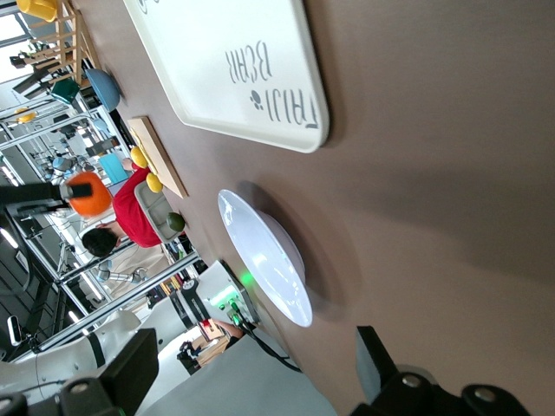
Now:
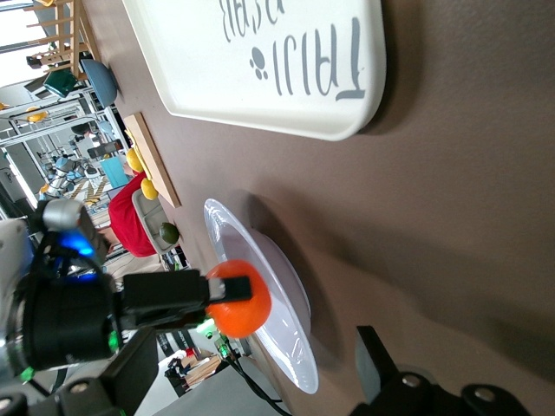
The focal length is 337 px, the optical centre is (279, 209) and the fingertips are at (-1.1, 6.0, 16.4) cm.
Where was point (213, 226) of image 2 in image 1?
[227, 211]
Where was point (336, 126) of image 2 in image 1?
[306, 144]
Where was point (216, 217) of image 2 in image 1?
[229, 203]
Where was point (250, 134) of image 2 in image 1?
[251, 143]
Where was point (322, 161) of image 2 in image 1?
[301, 163]
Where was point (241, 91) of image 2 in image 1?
[244, 114]
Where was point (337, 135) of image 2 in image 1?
[307, 150]
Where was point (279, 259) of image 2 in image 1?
[279, 231]
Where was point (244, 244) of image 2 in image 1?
[251, 223]
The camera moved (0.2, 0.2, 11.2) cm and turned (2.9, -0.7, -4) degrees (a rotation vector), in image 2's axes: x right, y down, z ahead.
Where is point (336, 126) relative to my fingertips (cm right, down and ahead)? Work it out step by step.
Match in image 1: (306, 144)
Lens distortion: small
Without the rotation = (306, 144) rotated by (-2.9, 0.7, 4) degrees = (314, 164)
Disparity in y = 164 − 126 = 38 px
Pixels from centre = 164 − 209 = -45 px
Depth = (focal length × move down − pixels from centre × move ahead) ÷ disparity = (337 × 0.2 − (-45) × 11.2) ÷ 38 = (67.4 − (-504)) ÷ 38 = 571.4 ÷ 38 = 15.0 cm
Right of the camera = (x − centre x) × depth ÷ focal length = (336 − 279) × 15.0 ÷ 337 = 2.5 cm
Down from the camera = (y − centre y) × depth ÷ focal length = (126 − 209) × 15.0 ÷ 337 = -3.7 cm
From the fingertips = (right, down, depth) − fingertips = (2.5, -3.7, 15.0) − (-1.1, 6.0, 16.4) = (3.6, -9.7, -1.4) cm
Between the fingers? no
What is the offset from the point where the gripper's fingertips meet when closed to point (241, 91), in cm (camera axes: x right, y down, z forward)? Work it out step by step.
Match in image 1: (244, 114)
Lens distortion: small
Without the rotation = (244, 114) rotated by (-2.9, 0.7, 4) degrees = (255, 130)
Disparity in y = 130 − 91 = 39 px
Pixels from centre = 130 − 209 = -79 px
Depth = (focal length × move down − pixels from centre × move ahead) ÷ disparity = (337 × 0.2 − (-79) × 11.2) ÷ 39 = (67.4 − (-884.8)) ÷ 39 = 952.2 ÷ 39 = 24.4 cm
Right of the camera = (x − centre x) × depth ÷ focal length = (241 − 279) × 24.4 ÷ 337 = -2.8 cm
Down from the camera = (y − centre y) × depth ÷ focal length = (91 − 209) × 24.4 ÷ 337 = -8.5 cm
From the fingertips = (right, down, depth) − fingertips = (-2.8, -8.5, 24.4) − (-1.1, 6.0, 16.4) = (-1.7, -14.5, 8.0) cm
Between the fingers? no
